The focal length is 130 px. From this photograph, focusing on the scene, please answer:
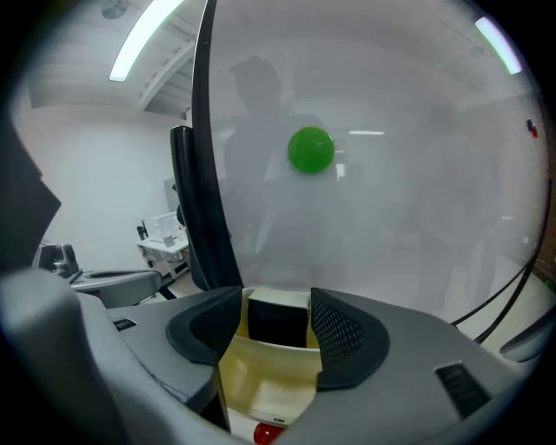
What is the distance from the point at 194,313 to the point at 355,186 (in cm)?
13.2

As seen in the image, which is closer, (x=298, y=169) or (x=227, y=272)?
(x=298, y=169)

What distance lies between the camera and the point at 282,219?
9.6 cm

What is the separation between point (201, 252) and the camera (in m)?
0.113

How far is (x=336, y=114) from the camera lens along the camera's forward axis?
6.7 centimetres

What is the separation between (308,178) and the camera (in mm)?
83

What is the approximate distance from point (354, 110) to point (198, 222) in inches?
5.83

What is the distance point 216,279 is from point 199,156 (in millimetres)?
116

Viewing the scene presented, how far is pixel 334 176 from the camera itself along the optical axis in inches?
3.18

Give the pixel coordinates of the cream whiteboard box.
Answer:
(261, 382)

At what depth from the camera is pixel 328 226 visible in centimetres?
9.2

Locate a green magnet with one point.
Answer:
(311, 149)

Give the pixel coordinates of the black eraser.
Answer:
(278, 322)

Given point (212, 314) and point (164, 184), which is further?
point (164, 184)

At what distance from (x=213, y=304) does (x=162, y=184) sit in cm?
258.2

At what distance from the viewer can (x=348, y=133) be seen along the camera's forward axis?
0.232 ft

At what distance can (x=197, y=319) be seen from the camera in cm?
6.1

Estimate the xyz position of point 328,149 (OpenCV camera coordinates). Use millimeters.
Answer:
(30, -43, 71)

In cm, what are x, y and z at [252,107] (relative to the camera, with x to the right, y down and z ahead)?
(-1.9, -8.3, 7.7)

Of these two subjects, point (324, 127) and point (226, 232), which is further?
point (226, 232)
